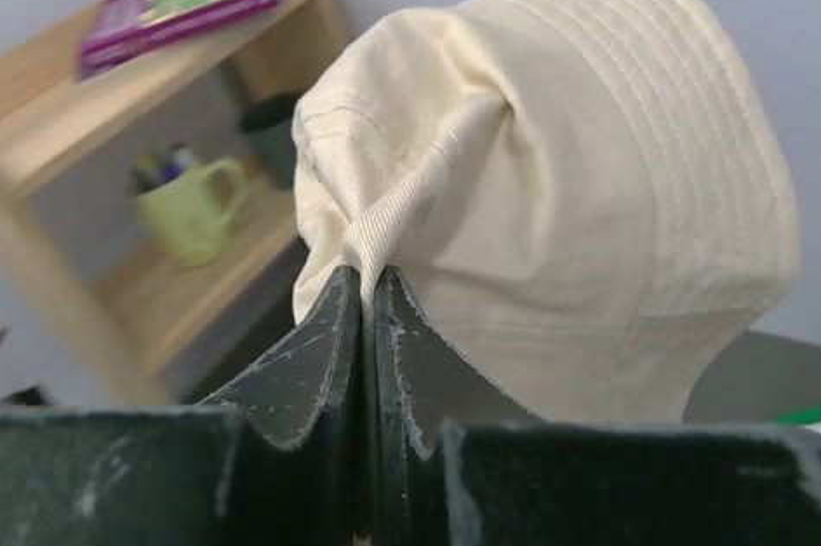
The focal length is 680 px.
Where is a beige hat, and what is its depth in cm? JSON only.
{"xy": [552, 146], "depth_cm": 16.6}
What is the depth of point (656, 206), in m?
0.176
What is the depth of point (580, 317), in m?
0.169
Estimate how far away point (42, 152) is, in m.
0.565
